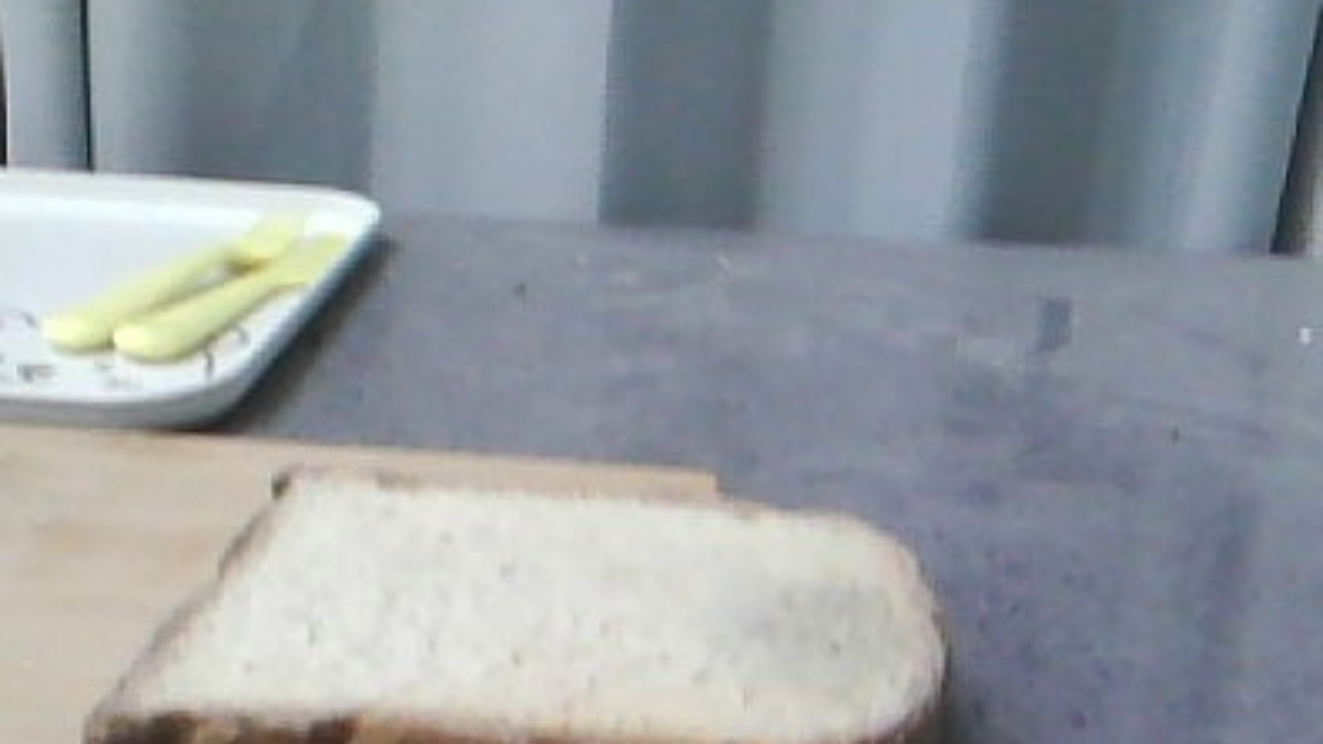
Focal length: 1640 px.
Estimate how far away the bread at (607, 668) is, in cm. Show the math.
True size ≈ 13.5 cm
Opposite edges: (155, 638), (940, 691)
Size in pixels = √((940 − 155)² + (691 − 638)²) = 787 px
Depth = focal length × true size / size in pixels = 1640 × 13.5 / 787 = 28.1 cm
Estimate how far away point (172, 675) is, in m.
0.27
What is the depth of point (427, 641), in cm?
28.9
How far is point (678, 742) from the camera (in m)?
0.26
